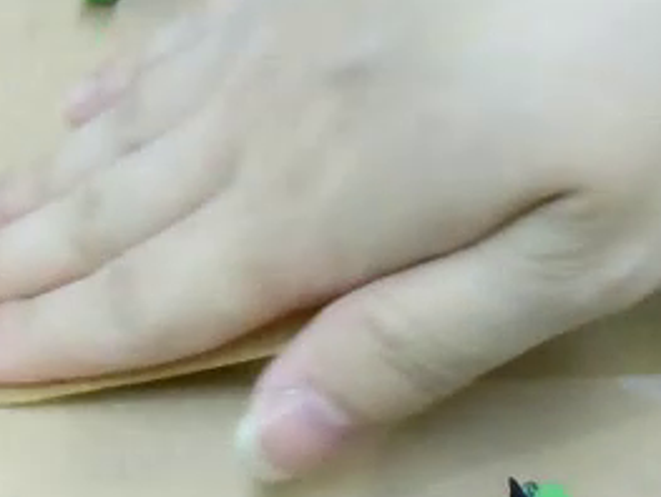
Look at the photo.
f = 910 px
Identify whichever of the point at [96, 3] and the point at [596, 272] lies farther from the camera. Reply in plain English.
I'd go with the point at [96, 3].
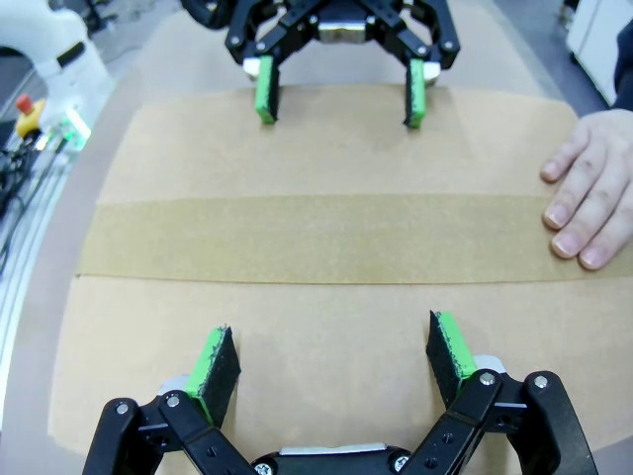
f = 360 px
Identify whichever of the point at [39, 356] and the point at [486, 142] lies farther from the camera. Reply in plain English.
I'd go with the point at [39, 356].
